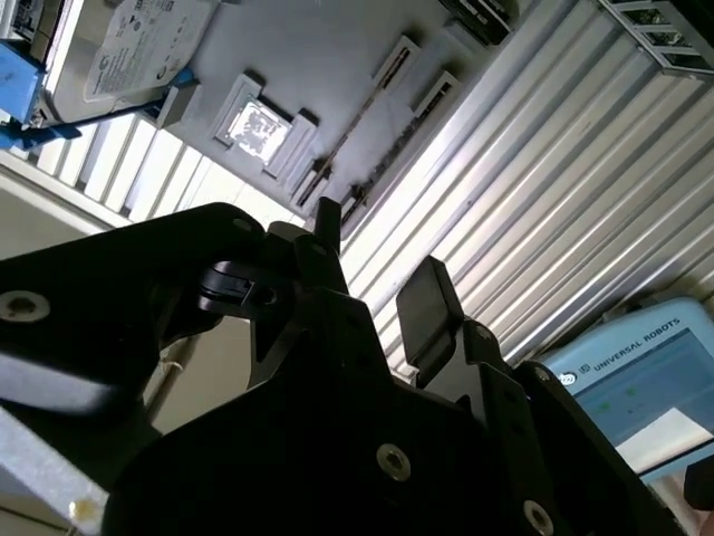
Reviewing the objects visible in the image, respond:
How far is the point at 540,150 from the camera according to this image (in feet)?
1.124

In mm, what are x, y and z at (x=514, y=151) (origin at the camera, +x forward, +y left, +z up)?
(344, -124, 90)

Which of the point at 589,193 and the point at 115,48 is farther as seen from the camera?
the point at 589,193

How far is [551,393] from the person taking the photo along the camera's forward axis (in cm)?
10.5

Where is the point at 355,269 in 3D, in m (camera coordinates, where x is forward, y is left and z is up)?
(0.401, 0.000, -0.002)

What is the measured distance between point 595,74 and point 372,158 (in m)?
0.171

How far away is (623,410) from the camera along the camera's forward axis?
1.411 feet

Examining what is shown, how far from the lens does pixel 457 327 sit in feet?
0.398

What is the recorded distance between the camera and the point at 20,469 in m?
0.061

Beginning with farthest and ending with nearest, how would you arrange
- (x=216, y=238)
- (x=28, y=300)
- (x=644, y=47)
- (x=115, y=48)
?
(x=644, y=47)
(x=115, y=48)
(x=216, y=238)
(x=28, y=300)

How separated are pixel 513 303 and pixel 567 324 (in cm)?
5.9

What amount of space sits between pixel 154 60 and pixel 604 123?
0.315 meters

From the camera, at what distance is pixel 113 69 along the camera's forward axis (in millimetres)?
222

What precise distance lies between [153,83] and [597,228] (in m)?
0.356

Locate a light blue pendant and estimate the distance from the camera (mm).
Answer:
(636, 381), 409 mm

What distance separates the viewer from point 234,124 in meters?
0.323

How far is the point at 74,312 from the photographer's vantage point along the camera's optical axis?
69 millimetres

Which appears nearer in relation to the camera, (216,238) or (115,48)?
(216,238)
